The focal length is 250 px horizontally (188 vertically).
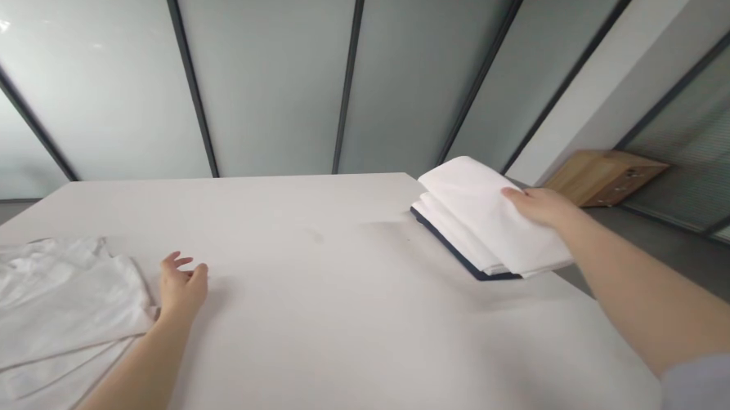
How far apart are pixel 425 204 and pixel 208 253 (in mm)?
557

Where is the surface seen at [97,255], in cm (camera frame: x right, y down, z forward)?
(-53.9, 13.4, 41.1)

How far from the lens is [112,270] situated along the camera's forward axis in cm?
38.0

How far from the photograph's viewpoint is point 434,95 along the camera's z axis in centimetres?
206.0

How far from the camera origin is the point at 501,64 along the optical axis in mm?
2083

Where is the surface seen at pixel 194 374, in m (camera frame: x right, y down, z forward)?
(-0.224, 0.300, 0.286)

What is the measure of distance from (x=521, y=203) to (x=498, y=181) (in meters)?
0.08

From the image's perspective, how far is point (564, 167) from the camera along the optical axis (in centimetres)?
291.8

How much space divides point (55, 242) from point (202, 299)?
16.70 inches

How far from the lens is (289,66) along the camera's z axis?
156.1 cm

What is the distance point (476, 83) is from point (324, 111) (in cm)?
115.8

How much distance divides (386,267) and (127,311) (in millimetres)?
466

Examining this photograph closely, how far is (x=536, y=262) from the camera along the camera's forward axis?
0.45 m

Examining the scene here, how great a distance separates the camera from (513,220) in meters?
0.48

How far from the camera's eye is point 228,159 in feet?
5.95

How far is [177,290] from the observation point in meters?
0.32

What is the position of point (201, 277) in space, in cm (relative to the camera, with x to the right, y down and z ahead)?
(-25.9, 15.4, 35.6)
